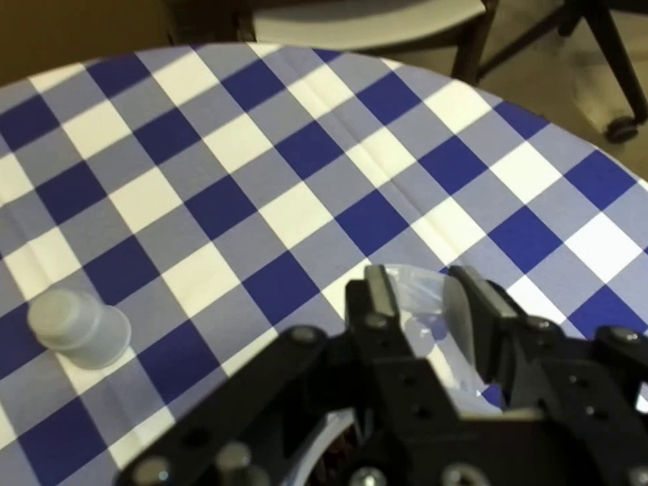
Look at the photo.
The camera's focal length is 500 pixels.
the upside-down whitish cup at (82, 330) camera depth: 30.9 centimeters
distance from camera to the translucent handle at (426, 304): 16.3 centimeters
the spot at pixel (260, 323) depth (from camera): 36.5 centimeters
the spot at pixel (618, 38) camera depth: 125.6 centimeters
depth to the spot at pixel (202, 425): 9.1 centimeters
